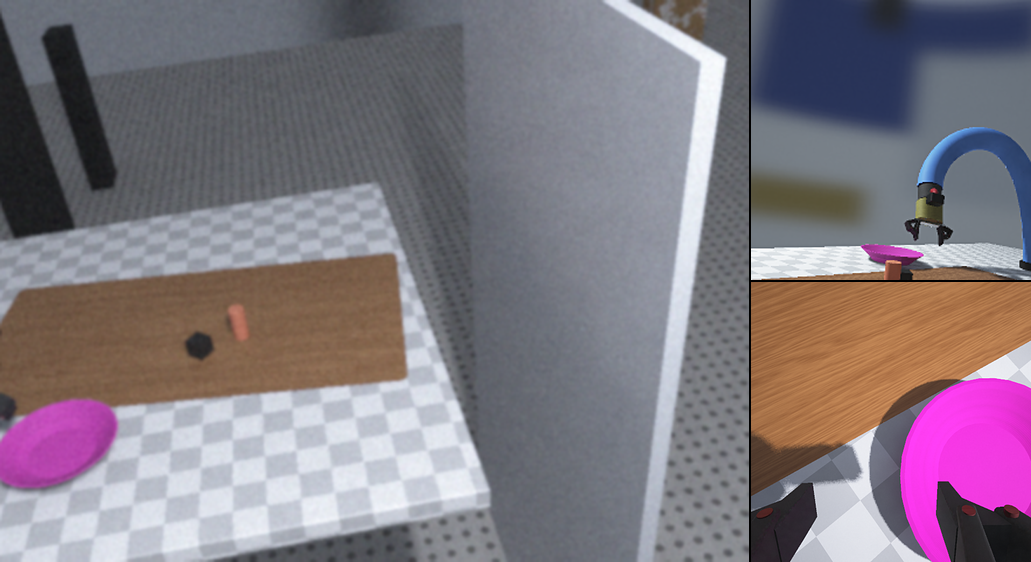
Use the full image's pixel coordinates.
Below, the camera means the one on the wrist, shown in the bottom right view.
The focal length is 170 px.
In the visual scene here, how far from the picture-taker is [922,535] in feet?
0.35

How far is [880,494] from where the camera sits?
0.13 meters

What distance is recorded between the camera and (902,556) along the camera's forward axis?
12.4cm

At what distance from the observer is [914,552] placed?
124 millimetres

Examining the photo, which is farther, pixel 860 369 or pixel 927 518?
pixel 860 369

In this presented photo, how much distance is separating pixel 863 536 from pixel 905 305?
0.21m

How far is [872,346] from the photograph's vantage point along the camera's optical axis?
0.16m

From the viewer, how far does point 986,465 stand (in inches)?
5.39

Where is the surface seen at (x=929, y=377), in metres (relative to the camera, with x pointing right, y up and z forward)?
(0.036, 0.042, 0.154)

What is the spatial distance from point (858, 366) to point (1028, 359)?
17.1 cm

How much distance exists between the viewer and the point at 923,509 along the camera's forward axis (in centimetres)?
11.5

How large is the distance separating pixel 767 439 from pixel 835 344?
0.322 ft

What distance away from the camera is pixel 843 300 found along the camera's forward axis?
0.16 meters

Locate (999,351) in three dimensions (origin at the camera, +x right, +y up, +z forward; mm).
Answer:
(110, 71, 165)

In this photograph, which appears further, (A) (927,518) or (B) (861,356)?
(B) (861,356)

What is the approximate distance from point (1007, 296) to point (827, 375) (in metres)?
0.21
